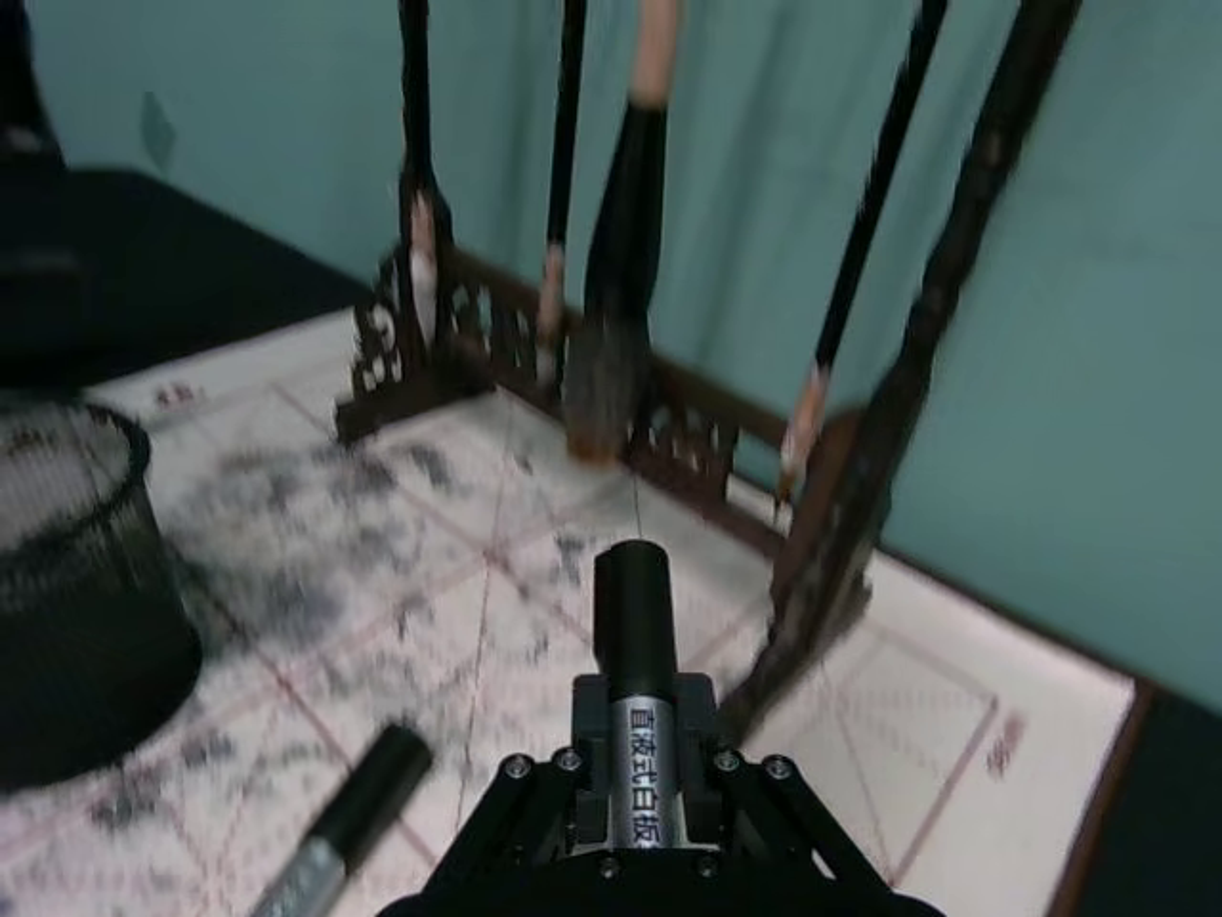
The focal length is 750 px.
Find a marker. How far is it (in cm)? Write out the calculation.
Location: (348, 833)
Edges: (318, 813), (369, 849)
Size in the image = √((369 − 318)² + (849 − 813)²) = 62 px
Actual size ≈ 1.9 cm
Distance = focal length × actual size / size in the image = 750 × 1.9 / 62 = 23.0 cm
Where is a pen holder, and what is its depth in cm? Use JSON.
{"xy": [75, 614], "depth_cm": 21.1}
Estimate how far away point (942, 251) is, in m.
0.200
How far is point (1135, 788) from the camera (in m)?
0.272
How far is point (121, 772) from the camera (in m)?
0.242
